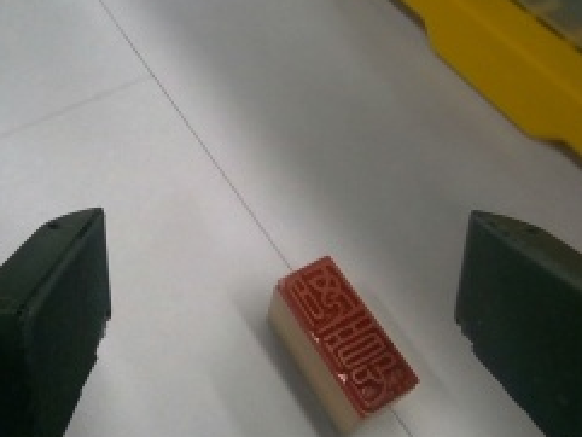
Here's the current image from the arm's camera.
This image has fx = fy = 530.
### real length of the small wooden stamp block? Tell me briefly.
close to 34 mm

